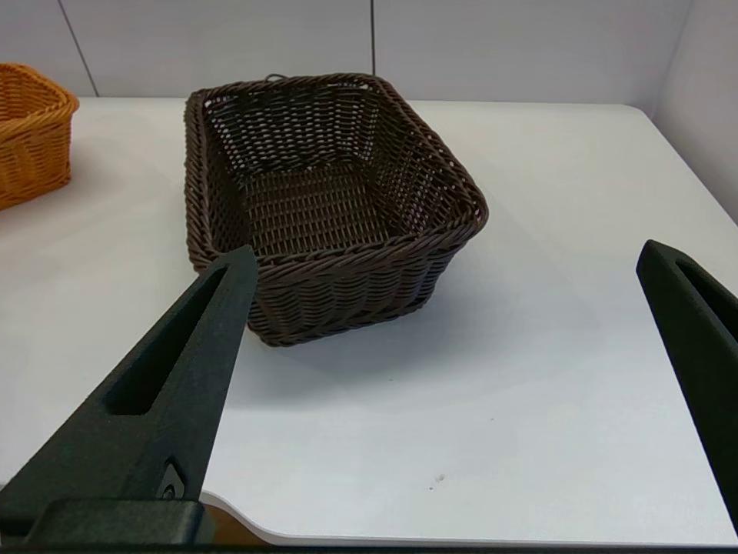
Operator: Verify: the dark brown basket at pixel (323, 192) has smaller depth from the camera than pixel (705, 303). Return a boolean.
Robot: False
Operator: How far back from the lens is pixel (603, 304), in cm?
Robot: About 38.4 cm
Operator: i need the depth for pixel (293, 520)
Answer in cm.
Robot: About 26.5 cm
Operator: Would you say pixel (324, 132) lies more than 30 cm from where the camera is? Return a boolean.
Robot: True
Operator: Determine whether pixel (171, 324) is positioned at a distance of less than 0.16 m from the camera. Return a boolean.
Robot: True
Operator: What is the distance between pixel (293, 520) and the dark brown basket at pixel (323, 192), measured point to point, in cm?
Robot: About 33.5 cm
